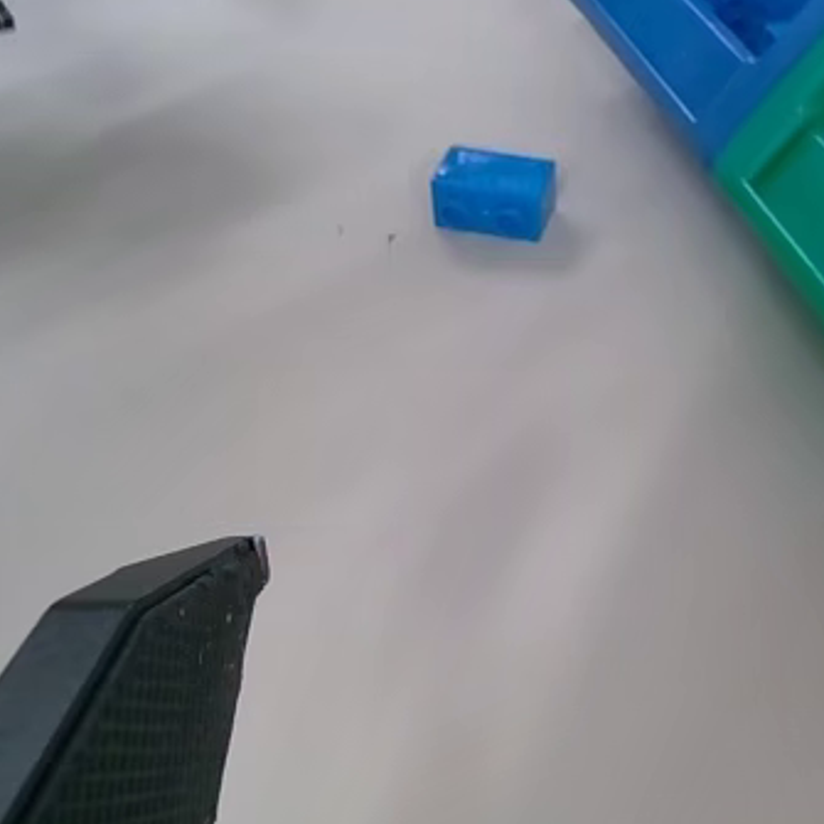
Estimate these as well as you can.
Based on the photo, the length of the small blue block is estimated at 3.4 centimeters.
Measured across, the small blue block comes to 2.1 centimeters.
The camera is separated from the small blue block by 26.2 centimeters.
